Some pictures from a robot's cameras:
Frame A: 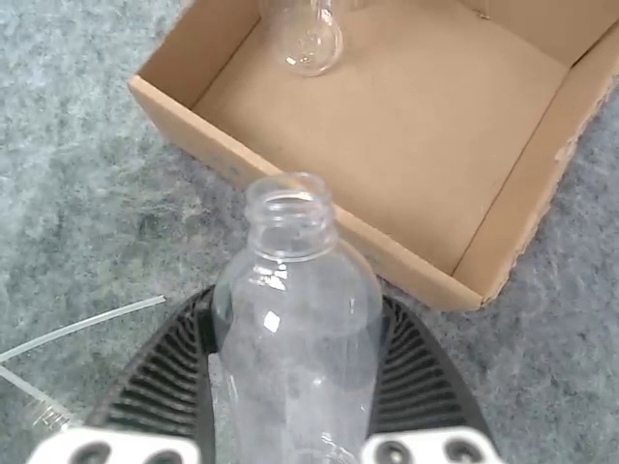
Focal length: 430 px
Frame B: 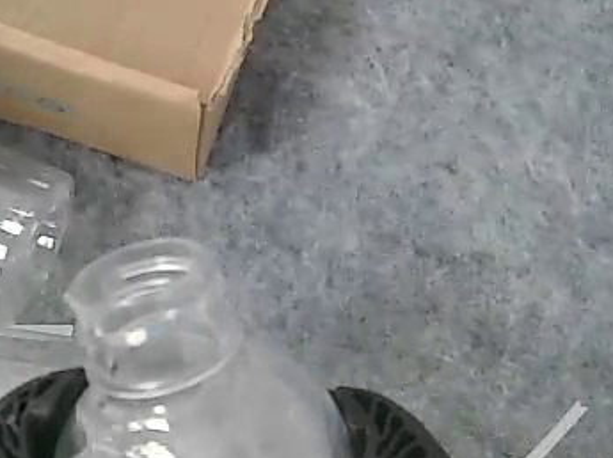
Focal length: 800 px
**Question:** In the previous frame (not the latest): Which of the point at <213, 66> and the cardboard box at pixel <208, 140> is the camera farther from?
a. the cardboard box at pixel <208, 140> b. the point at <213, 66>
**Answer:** b

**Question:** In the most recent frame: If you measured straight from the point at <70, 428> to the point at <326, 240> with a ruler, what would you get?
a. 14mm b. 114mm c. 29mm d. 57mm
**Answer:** b

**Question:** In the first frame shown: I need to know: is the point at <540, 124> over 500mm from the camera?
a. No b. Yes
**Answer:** a

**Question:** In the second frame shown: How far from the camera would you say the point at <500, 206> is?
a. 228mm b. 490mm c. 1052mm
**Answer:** a

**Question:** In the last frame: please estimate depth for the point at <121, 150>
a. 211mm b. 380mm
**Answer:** a

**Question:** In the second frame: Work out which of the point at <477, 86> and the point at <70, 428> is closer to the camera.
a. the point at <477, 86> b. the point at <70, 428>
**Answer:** b

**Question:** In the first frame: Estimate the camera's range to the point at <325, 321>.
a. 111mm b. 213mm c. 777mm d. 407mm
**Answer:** a

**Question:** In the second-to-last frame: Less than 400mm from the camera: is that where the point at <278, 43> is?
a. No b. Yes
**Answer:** b

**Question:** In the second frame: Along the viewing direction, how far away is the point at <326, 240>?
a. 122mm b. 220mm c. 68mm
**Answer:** b

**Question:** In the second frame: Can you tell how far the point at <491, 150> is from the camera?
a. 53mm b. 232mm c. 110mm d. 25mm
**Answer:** b

